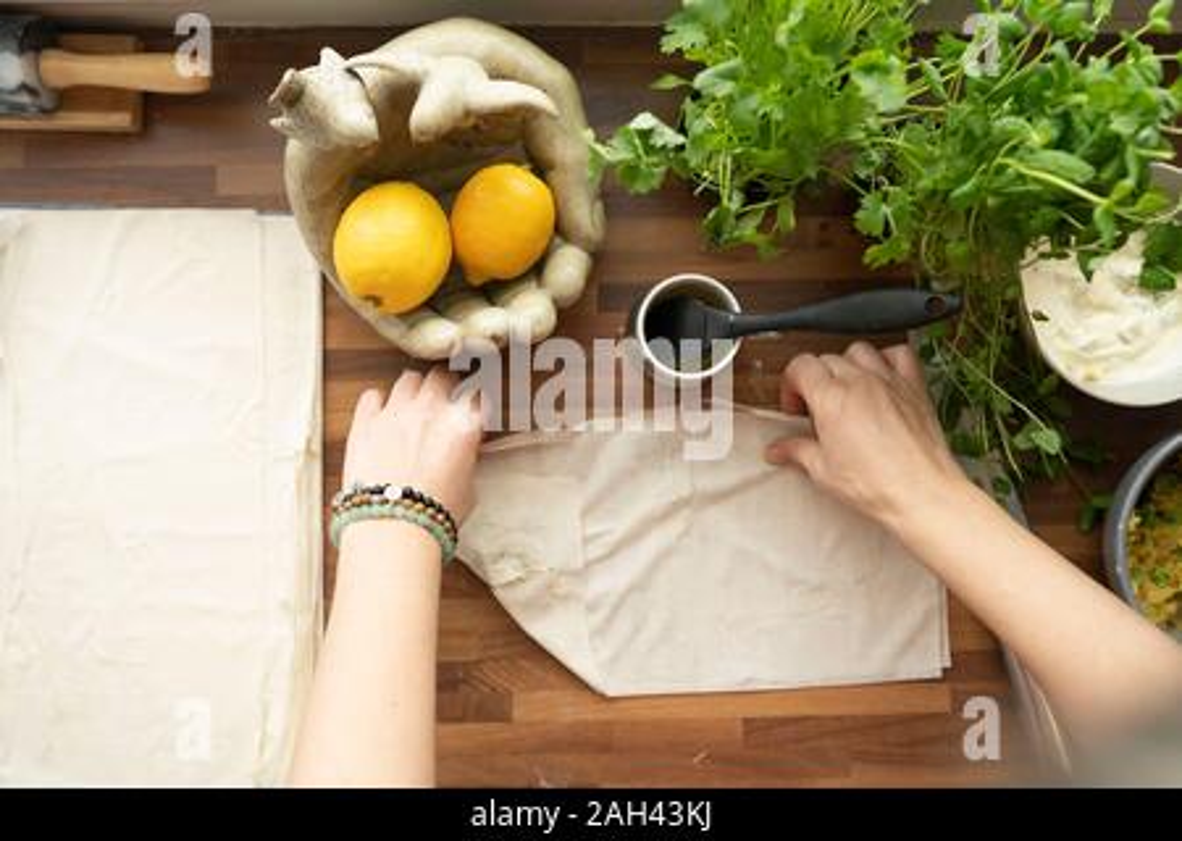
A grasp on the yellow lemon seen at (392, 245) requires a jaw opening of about 7 cm.
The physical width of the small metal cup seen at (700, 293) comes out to 6 cm.
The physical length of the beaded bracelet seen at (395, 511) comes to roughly 7 cm.
